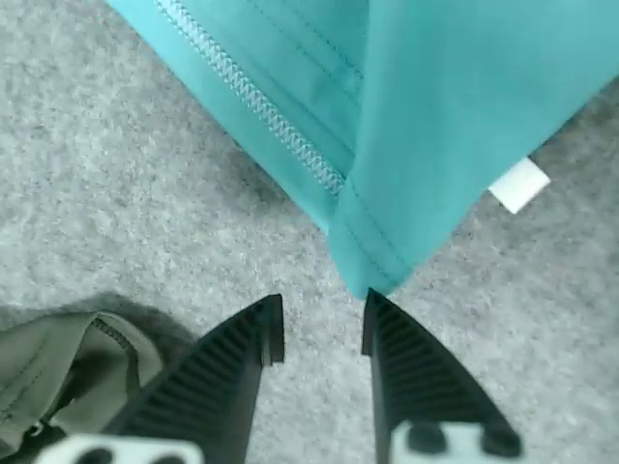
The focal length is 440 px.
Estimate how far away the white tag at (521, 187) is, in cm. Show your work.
Real size ≈ 1.1 cm
Opposite edges: (507, 172), (531, 197)
Size in pixels = √((531 - 507)² + (197 - 172)²) = 35 px
Depth = focal length × real size / size in pixels = 440 × 1.1 / 35 = 13.8 cm
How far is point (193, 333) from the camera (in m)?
0.178
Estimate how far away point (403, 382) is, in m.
0.093
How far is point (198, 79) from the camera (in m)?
0.149
